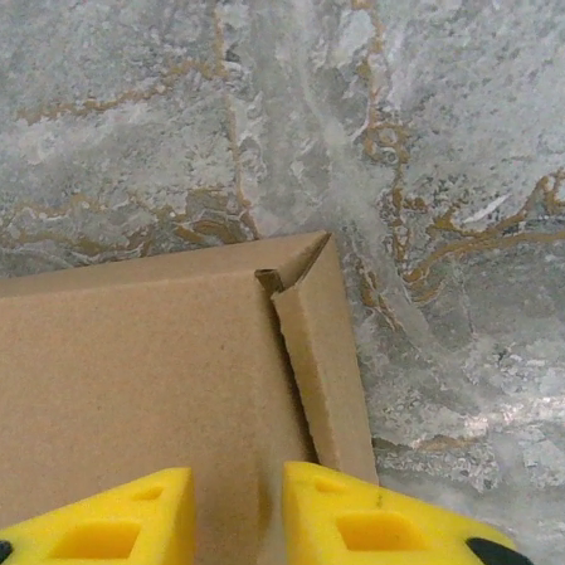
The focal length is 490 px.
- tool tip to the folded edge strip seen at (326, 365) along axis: 0.024 m.
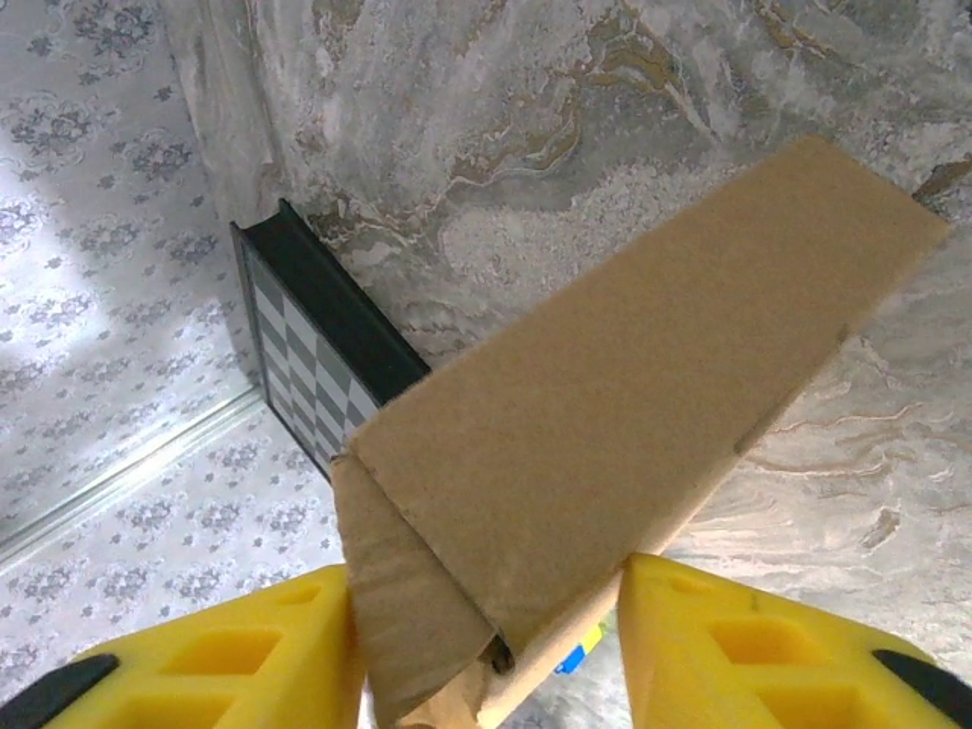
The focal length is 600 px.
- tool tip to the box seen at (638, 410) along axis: 0.015 m.
